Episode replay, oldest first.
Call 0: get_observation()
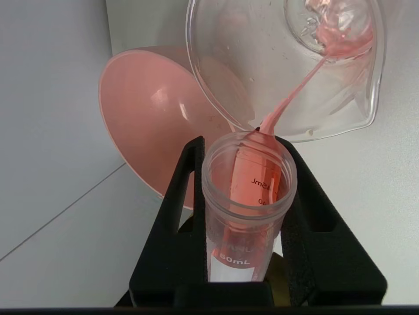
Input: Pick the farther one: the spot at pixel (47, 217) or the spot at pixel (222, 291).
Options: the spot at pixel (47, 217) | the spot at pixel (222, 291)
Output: the spot at pixel (47, 217)
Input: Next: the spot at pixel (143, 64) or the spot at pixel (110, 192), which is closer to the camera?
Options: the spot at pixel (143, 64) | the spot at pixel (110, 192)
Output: the spot at pixel (143, 64)
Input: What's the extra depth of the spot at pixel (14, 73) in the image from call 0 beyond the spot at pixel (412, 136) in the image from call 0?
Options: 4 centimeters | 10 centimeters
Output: 4 centimeters
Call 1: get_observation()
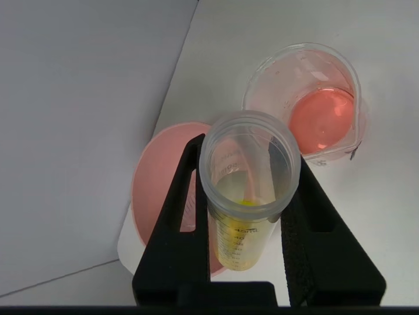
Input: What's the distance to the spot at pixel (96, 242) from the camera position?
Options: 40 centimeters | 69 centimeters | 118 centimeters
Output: 40 centimeters
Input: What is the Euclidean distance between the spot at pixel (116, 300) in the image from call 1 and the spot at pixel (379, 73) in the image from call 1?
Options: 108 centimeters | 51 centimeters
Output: 51 centimeters
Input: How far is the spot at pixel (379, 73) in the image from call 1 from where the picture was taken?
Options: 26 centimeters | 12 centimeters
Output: 26 centimeters
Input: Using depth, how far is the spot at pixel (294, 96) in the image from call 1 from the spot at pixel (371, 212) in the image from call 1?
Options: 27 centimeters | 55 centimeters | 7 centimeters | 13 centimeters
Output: 13 centimeters
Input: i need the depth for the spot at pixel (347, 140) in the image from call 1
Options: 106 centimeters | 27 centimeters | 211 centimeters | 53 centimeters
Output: 27 centimeters
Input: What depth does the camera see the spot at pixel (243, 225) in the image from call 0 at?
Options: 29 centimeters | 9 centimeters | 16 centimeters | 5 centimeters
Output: 9 centimeters
